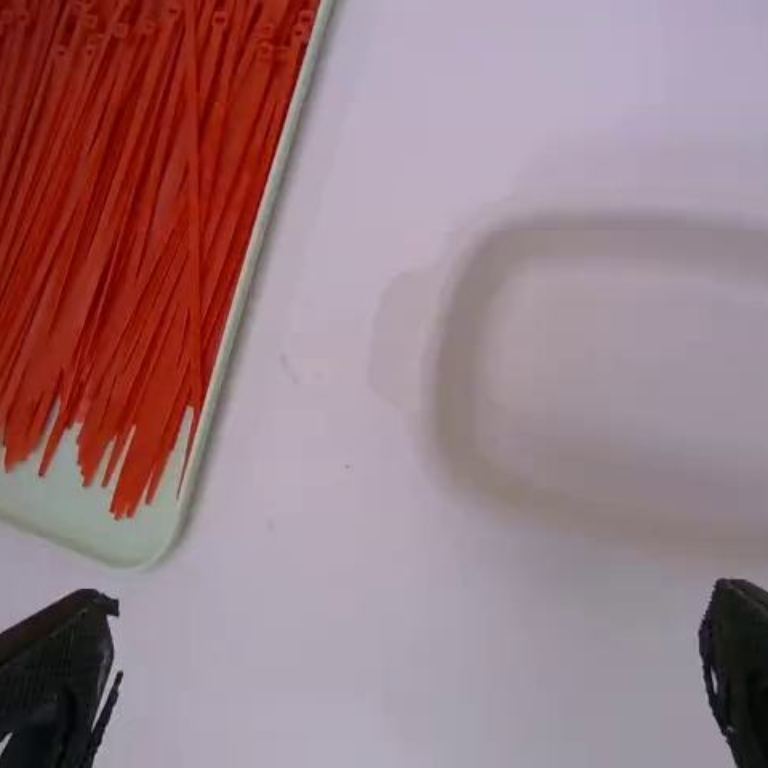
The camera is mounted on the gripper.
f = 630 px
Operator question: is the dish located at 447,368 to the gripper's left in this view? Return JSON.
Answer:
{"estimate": false}
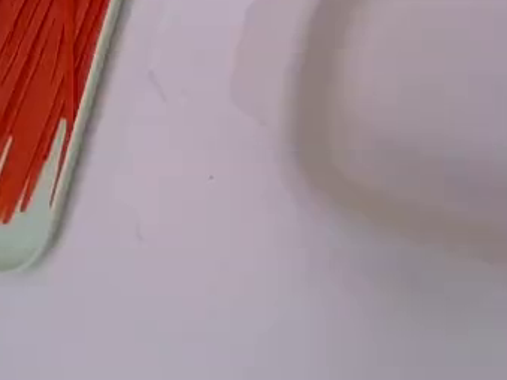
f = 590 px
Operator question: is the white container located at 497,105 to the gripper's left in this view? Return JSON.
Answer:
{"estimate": false}
